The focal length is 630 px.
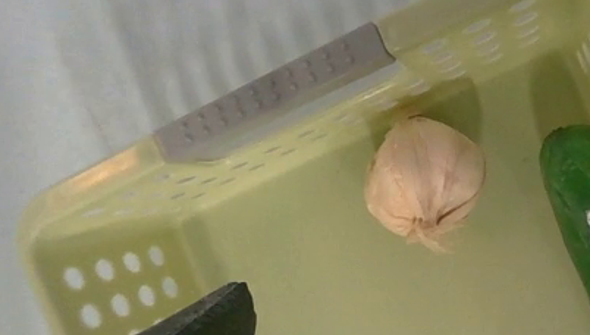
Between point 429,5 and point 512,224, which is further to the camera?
point 512,224

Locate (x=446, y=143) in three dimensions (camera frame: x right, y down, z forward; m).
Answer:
(0.054, -0.009, 0.221)

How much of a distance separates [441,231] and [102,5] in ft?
0.631

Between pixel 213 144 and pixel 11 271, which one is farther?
pixel 11 271

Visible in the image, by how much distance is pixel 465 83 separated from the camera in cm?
24.8

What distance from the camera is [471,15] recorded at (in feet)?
0.581

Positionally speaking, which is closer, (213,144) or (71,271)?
(213,144)

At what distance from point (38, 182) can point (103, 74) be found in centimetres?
6.3

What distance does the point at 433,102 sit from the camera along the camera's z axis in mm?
257

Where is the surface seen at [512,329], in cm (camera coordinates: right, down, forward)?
(9.0, 6.7, 24.8)

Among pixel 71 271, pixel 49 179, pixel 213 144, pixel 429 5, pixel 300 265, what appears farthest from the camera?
pixel 49 179

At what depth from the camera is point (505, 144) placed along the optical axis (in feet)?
0.814

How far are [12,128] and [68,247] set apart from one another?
0.390ft

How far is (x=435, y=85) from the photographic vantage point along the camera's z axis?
23.9cm

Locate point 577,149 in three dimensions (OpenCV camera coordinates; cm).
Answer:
(9.7, -0.7, 20.6)

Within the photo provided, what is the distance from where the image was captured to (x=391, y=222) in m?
0.238

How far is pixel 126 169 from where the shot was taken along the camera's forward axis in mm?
217

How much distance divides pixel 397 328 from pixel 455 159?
0.088m

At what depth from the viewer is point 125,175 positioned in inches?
8.56

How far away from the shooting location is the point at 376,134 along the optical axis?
270 millimetres

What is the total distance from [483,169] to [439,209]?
2.4 centimetres

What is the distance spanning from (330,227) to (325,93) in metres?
0.091

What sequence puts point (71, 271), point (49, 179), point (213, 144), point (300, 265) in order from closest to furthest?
point (213, 144)
point (71, 271)
point (300, 265)
point (49, 179)
